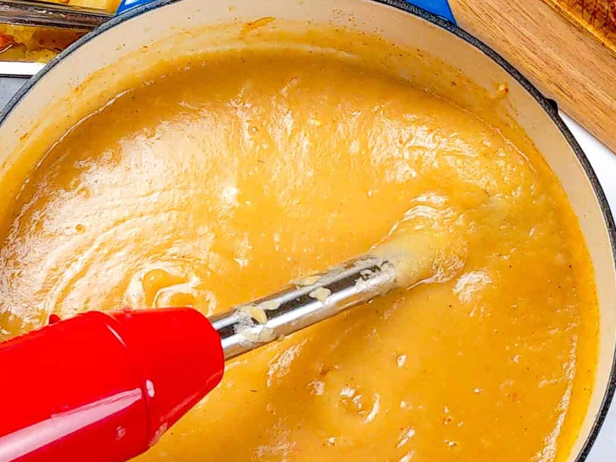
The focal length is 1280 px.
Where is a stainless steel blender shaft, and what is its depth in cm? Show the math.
Position in the image: (327, 294)
Edge pixels: (221, 339), (440, 247)
Apparent size = √((440 − 221)² + (339 − 247)²) = 238 px
Actual size ≈ 9.5 cm
Depth = focal length × actual size / apparent size = 1280 × 9.5 / 238 = 51.1 cm
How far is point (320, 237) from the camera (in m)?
0.553
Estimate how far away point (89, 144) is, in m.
0.573
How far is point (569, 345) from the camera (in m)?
0.549
